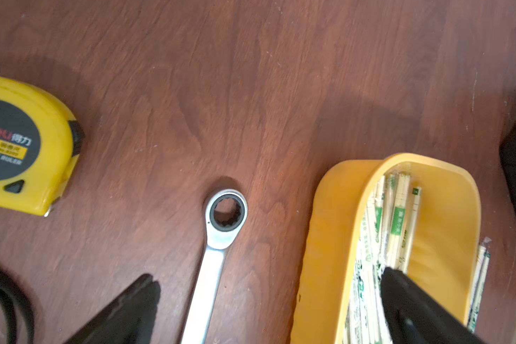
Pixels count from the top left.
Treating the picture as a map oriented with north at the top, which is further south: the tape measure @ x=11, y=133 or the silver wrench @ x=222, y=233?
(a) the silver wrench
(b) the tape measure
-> a
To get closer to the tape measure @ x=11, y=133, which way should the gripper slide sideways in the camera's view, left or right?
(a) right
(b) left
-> b
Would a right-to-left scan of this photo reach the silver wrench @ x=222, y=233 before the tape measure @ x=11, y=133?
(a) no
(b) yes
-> b
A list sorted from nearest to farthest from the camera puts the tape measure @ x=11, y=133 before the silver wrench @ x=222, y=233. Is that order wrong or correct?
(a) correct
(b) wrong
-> a
